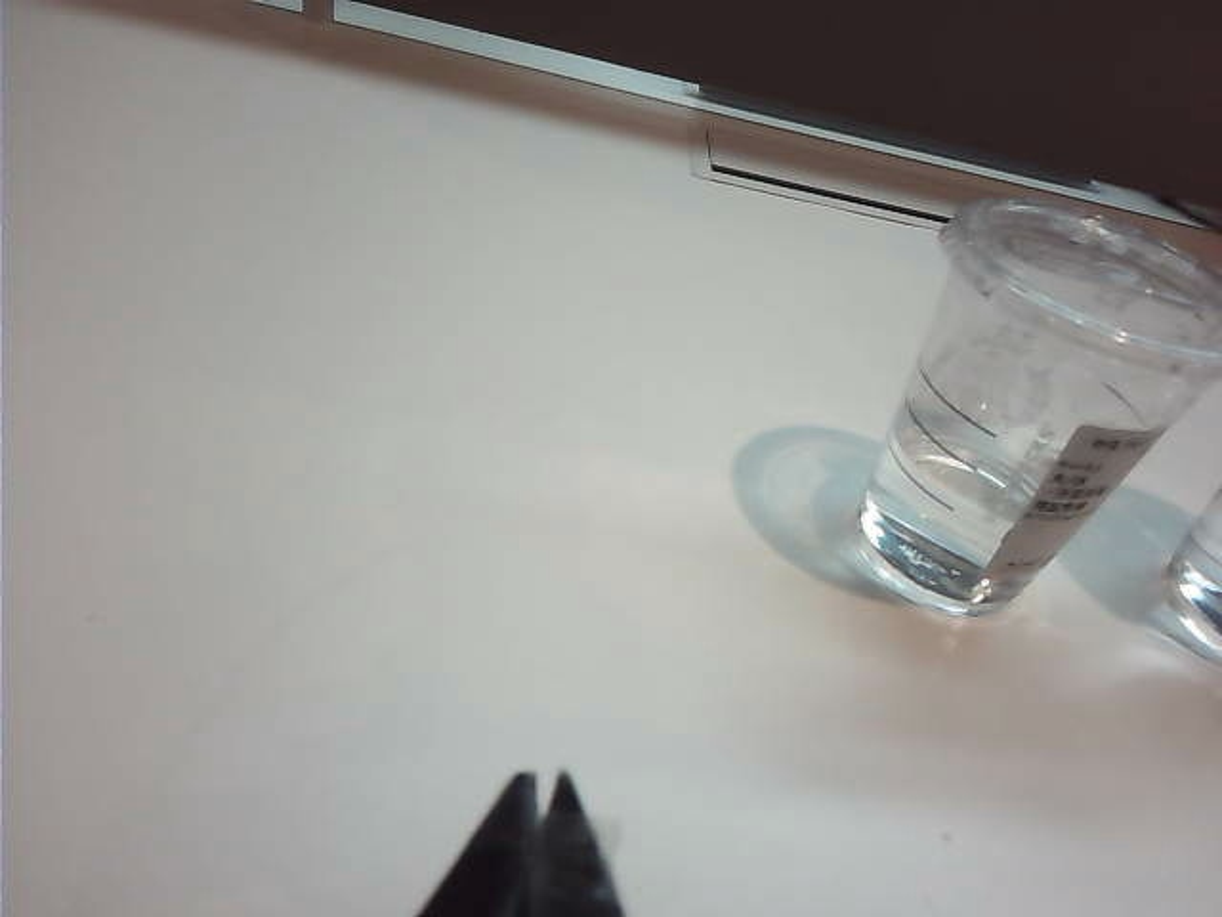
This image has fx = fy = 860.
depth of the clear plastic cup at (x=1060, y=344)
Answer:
237 millimeters.
